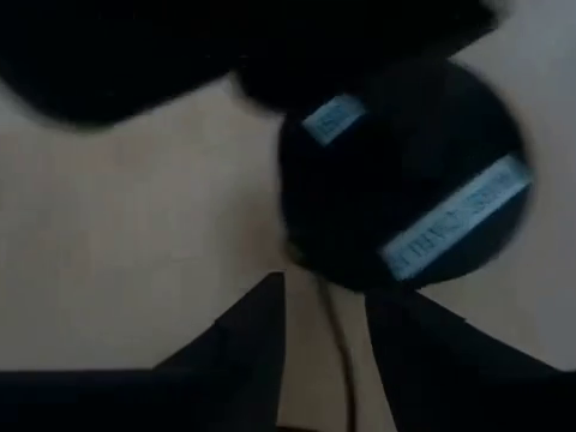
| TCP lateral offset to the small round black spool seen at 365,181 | right 9 mm |
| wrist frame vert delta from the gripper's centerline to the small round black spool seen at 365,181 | up 29 mm |
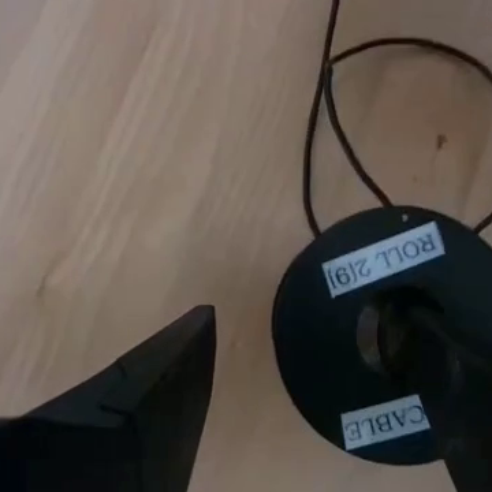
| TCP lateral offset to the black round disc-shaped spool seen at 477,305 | right 44 mm |
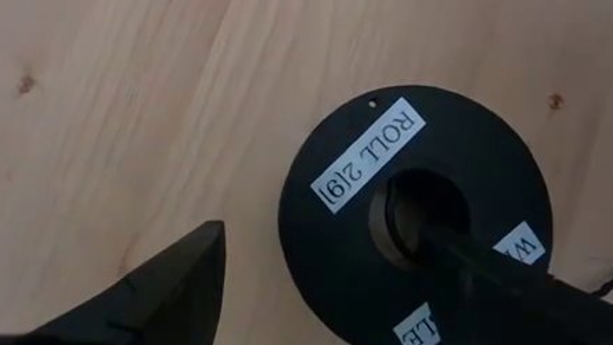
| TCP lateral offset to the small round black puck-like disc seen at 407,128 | right 21 mm |
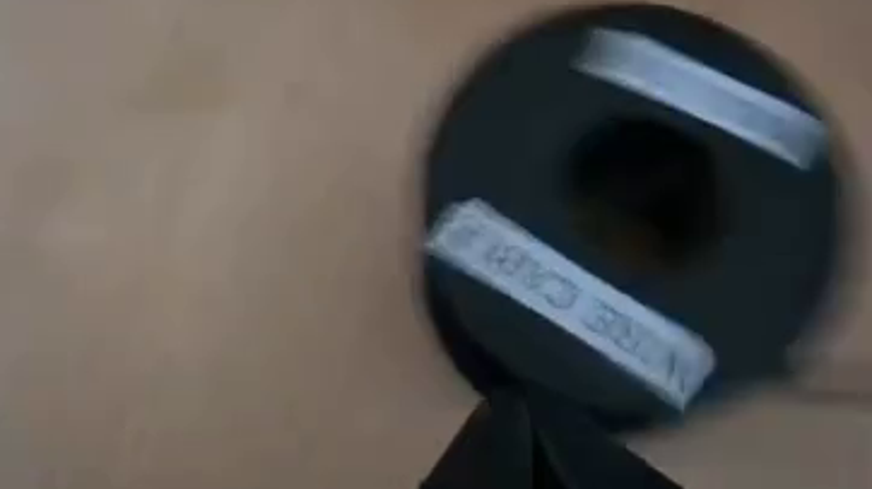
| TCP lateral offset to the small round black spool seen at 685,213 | right 26 mm |
